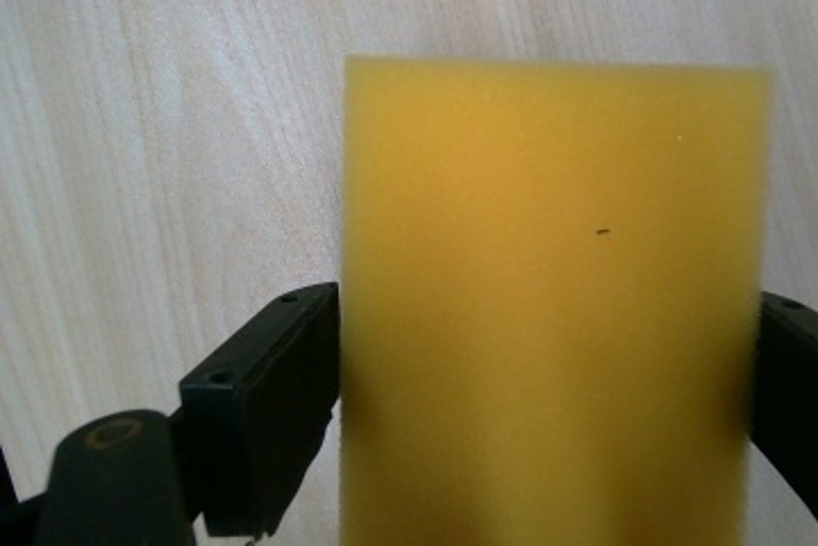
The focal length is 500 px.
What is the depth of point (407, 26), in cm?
11.2
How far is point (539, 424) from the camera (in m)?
0.073
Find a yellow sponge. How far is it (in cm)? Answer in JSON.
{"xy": [553, 183], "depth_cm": 6.8}
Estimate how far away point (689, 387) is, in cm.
7.3
